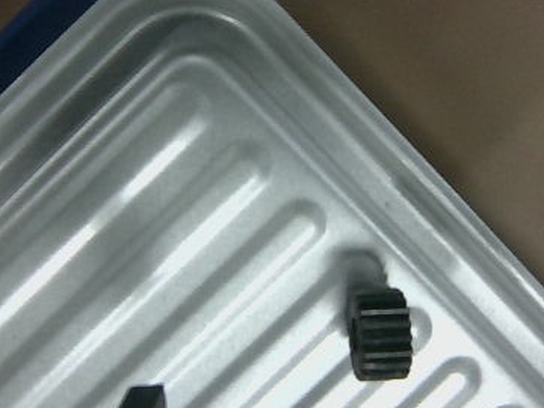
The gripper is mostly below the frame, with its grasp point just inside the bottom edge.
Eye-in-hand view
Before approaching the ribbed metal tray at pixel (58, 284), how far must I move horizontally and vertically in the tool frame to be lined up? left 2.9 inches, up 0.9 inches
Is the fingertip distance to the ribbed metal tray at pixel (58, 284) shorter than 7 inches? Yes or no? yes
